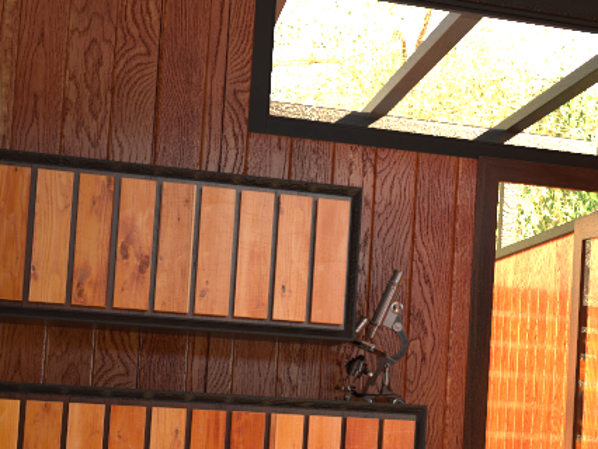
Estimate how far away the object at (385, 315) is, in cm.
324.7
